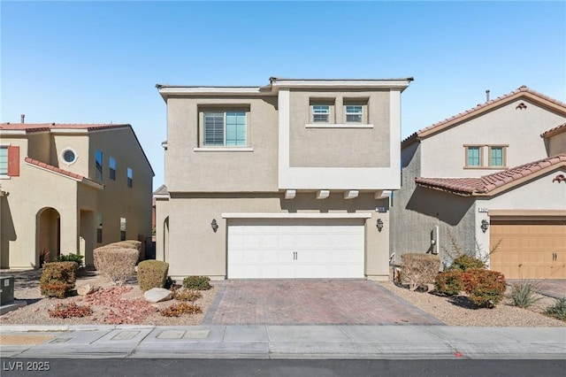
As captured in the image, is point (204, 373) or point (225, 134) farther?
point (225, 134)

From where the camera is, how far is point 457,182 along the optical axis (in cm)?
1673

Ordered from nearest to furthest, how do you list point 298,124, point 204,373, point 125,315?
point 204,373 < point 125,315 < point 298,124

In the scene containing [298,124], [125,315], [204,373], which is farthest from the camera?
[298,124]

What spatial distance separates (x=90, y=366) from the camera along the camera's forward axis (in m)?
6.79

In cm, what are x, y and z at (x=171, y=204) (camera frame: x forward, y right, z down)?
(1477, -428, 63)

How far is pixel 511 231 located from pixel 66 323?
15.2 m

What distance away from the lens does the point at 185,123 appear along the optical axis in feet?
48.0

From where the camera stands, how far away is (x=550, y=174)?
1481cm

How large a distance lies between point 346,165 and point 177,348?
8883 mm

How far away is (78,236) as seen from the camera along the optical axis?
17.7 m

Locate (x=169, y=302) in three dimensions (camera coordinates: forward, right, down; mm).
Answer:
(11070, -3256, 3256)

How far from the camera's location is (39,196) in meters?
17.6

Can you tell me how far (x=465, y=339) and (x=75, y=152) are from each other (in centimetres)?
1897

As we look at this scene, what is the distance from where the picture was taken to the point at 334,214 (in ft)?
49.0

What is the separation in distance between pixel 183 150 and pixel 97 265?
4.98 m

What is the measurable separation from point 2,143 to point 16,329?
1221cm

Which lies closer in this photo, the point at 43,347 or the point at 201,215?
the point at 43,347

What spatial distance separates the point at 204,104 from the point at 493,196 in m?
11.5

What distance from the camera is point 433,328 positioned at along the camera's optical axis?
29.8 feet

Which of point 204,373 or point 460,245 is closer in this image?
point 204,373

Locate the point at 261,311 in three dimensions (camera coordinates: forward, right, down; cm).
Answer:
(1048, -59, 332)

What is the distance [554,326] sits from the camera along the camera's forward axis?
9398 mm
